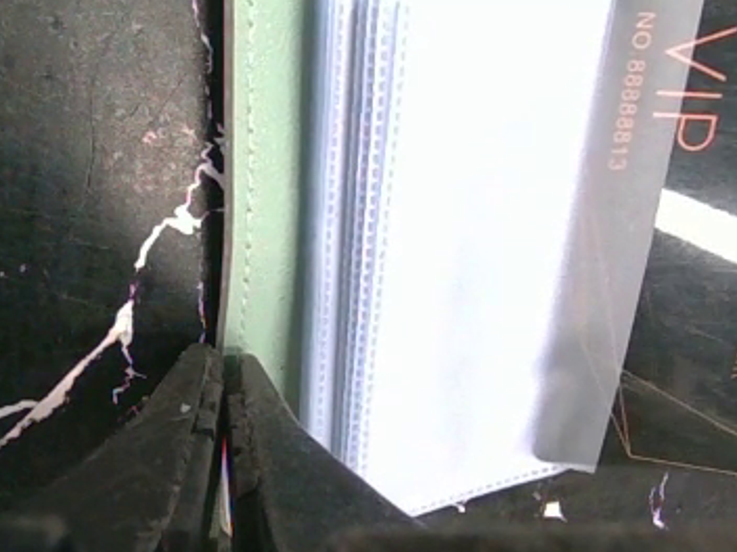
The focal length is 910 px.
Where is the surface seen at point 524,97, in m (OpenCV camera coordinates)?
(0.023, -0.026, 0.138)

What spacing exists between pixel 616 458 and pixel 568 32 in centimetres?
8.1

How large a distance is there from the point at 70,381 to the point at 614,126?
3.71 inches

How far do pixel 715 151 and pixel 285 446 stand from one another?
0.09 m

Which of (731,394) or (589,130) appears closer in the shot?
(589,130)

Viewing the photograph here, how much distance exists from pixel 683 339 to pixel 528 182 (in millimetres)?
44

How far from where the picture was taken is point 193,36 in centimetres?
12.6

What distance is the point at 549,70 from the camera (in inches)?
5.44

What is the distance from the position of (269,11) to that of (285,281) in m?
0.04

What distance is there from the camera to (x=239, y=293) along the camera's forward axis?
14.4 centimetres

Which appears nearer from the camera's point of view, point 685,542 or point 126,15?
point 685,542

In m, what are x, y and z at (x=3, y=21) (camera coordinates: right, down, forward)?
(-0.048, -0.033, 0.113)

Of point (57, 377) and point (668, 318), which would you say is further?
point (668, 318)

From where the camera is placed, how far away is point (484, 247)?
14.7 centimetres

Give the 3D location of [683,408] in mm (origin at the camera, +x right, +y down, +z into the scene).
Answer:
(55, 23, 169)

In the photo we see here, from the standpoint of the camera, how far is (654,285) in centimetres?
16.2

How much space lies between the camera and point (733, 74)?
5.86 inches

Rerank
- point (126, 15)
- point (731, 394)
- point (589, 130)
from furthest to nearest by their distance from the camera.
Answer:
point (731, 394) → point (589, 130) → point (126, 15)

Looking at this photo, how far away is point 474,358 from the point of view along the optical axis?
155 mm

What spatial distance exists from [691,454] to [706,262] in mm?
36

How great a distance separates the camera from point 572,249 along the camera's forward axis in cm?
15.5

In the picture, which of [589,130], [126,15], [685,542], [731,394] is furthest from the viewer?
[731,394]

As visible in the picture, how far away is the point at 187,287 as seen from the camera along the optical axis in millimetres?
141
